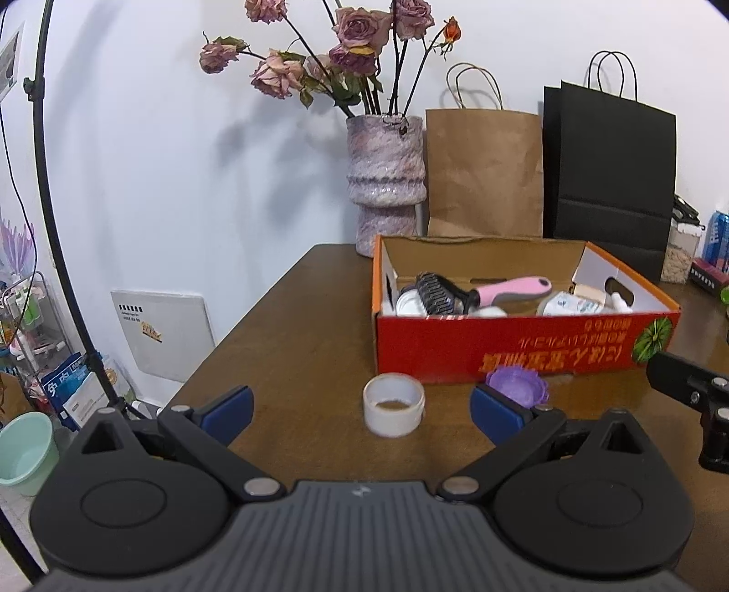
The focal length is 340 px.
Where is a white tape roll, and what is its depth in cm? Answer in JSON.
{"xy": [403, 389], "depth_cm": 26.0}
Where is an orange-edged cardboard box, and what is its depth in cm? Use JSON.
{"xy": [454, 348], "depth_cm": 26.2}
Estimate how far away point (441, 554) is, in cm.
4.1
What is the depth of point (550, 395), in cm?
25.9
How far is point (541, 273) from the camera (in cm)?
46.4
